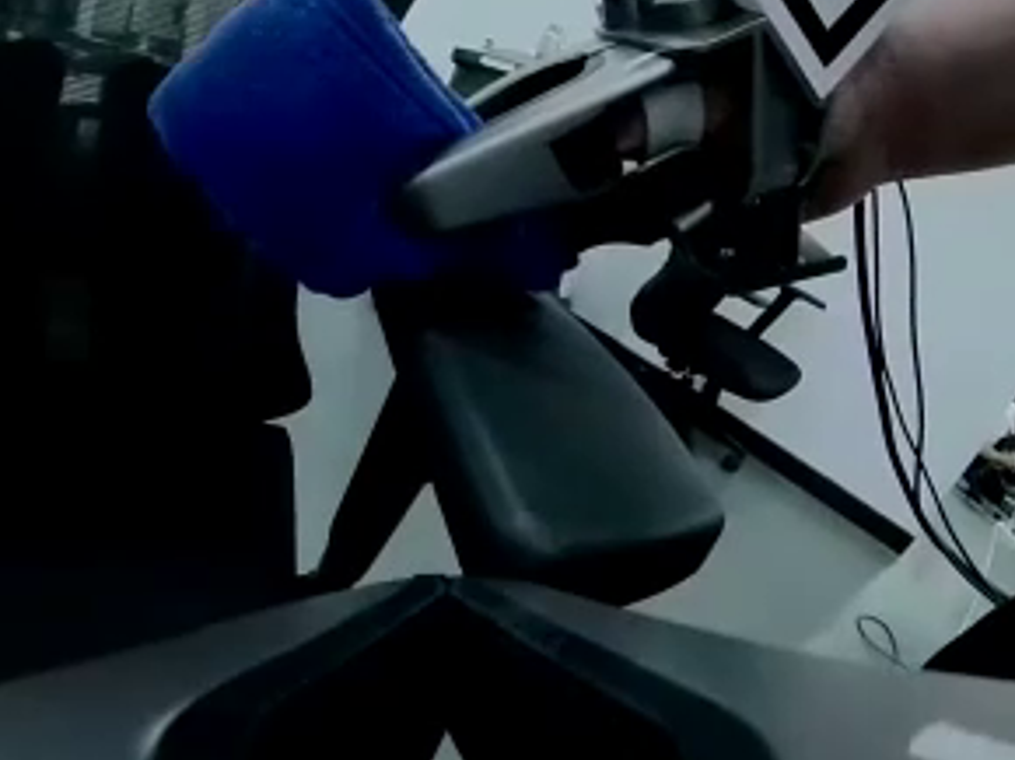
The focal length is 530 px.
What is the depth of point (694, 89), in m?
0.15
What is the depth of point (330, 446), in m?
1.30
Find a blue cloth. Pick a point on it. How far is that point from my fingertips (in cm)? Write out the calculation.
Where the fingertips would meet: at (480, 570), depth ≈ 11.0 cm
Blue cloth: at (306, 110), depth ≈ 15.8 cm
Ahead = object depth - fingertip depth = 15.8 - 11.0 = 4.8 cm
Right of the fingertips ≈ -5.2 cm
Down from the fingertips ≈ -12.3 cm
Straight-line distance = √(ahead² + right² + down²) = √(4.8² + (-5.2)² + (-12.3)²) = 14.2 cm
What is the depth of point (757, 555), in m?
1.43
